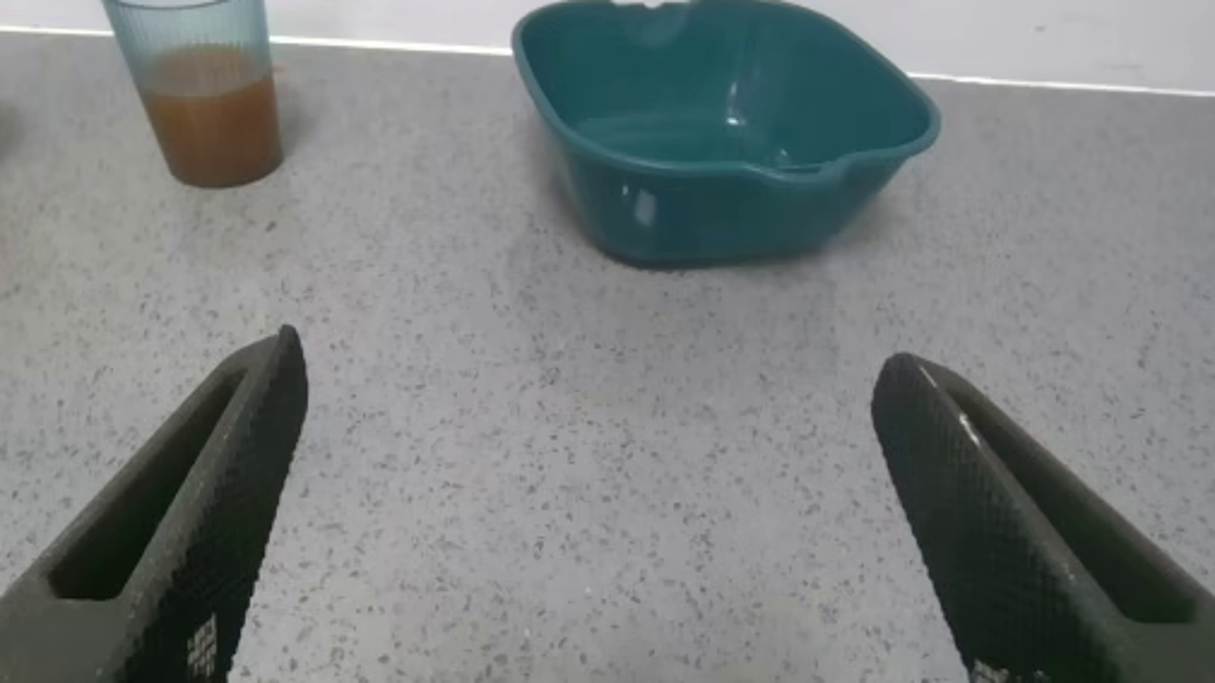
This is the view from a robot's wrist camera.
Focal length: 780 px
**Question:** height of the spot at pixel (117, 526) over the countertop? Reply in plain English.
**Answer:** Its height is 188 millimeters.

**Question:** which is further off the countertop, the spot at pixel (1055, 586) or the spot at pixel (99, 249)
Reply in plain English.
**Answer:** The spot at pixel (1055, 586) is higher.

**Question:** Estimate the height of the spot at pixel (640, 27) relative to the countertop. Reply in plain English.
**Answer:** It's 66 millimeters up.

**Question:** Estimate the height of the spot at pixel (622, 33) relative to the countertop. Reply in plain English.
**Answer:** Its height is 63 millimeters.

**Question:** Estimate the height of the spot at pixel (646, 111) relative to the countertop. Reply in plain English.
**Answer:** It's 17 millimeters up.

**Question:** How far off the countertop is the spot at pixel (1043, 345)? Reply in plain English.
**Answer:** Its height is 0 millimeters.

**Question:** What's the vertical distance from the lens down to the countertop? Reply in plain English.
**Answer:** The camera is at 260 millimeters.

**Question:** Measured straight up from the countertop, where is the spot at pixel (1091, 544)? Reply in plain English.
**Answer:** It's 190 millimeters up.

